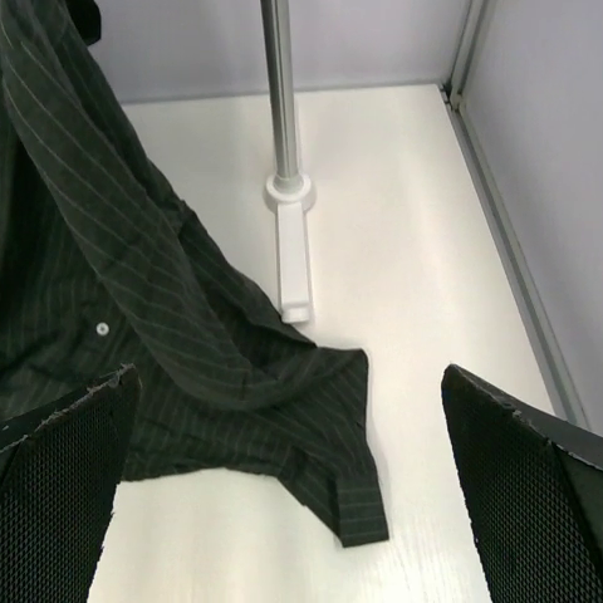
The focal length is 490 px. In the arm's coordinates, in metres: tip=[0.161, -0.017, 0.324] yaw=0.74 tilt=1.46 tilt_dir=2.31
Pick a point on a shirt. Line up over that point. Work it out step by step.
Shirt: at (67, 269)
Going straight down, the gripper lands at: (304, 537)
Offset right in the image ≈ -0.246 m
Offset up in the image ≈ 0.252 m
Image right, in the arm's axes = (cos(yaw), sin(yaw)) = (cos(0.74), sin(0.74)) = (0.738, 0.674)
Image up, in the arm's axes = (-sin(yaw), cos(yaw)) = (-0.674, 0.738)
Move = offset right × image right + offset up × image up = -0.246 × (0.738, 0.674) + 0.252 × (-0.674, 0.738) = (-0.351, 0.020) m
Target = tip + move = (0.161, -0.017) + (-0.351, 0.020) = (-0.190, 0.003) m
Length of the move = √((-0.351)² + 0.020²) = 0.352 m
Lined up before moving (within 0.02 m)? 0.352 ≥ 0.02, so no
